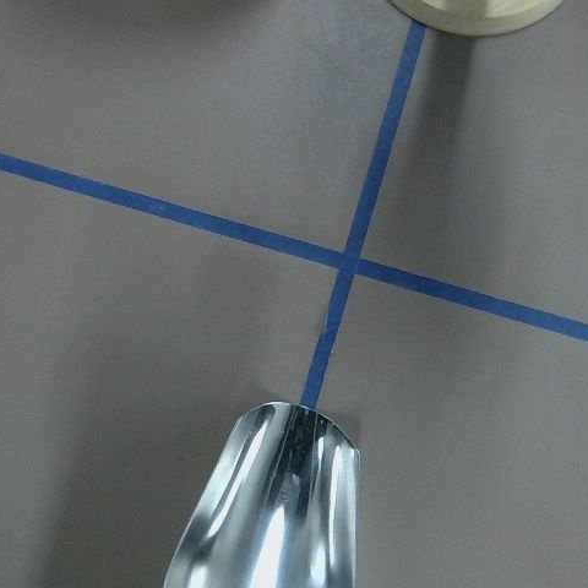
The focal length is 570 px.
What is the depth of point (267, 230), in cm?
34.1
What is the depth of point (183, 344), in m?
0.335
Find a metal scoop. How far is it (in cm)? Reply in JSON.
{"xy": [273, 521], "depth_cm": 30.2}
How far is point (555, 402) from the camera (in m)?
0.333
